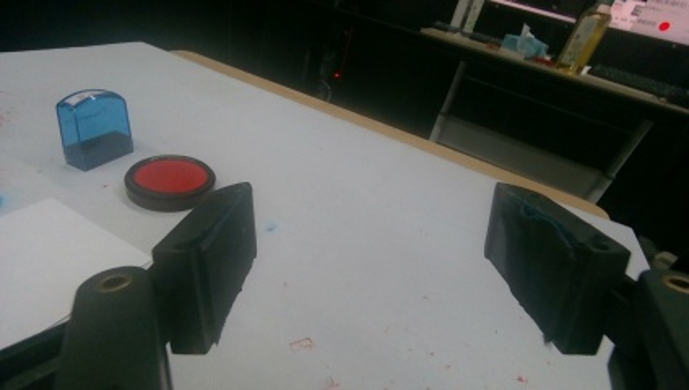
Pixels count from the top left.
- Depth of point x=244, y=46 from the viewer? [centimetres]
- Roughly 146.5 cm.
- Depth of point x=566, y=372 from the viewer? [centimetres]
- Roughly 22.6 cm.
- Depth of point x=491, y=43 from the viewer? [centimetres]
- Roughly 125.6 cm.
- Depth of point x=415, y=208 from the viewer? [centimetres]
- Roughly 35.5 cm.
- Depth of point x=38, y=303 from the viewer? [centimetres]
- Roughly 19.1 cm.
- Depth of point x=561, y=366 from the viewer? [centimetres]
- Roughly 22.9 cm.
